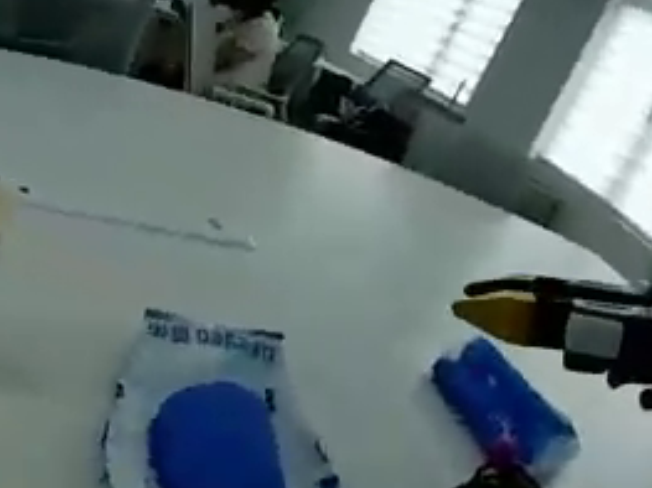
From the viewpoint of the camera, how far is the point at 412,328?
465mm

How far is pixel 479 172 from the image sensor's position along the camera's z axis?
2.58m

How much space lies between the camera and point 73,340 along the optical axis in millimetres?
287

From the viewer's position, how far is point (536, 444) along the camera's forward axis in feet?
1.19

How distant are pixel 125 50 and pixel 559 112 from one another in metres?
2.22

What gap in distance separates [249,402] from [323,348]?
104mm

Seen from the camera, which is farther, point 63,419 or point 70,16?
point 70,16

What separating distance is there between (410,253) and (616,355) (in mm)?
369

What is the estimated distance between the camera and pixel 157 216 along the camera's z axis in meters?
0.45

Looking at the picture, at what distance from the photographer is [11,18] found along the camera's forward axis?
2.968 ft

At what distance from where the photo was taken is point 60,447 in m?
0.22

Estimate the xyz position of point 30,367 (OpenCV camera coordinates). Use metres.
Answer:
(-0.167, 0.066, 0.255)

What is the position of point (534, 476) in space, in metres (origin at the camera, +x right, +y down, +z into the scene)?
(0.159, 0.176, 0.350)

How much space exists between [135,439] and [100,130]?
1.382 ft

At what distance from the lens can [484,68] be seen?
297.3 centimetres

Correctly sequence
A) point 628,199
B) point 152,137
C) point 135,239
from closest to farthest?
point 135,239 → point 152,137 → point 628,199

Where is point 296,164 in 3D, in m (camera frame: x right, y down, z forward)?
(-0.041, -0.108, 0.708)

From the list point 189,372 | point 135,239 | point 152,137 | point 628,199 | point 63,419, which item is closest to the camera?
point 63,419

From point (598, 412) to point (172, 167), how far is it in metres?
0.53

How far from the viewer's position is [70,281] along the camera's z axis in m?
0.33

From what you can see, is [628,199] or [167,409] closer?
[167,409]

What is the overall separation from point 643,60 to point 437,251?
7.168 feet

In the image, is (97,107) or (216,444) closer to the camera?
(216,444)
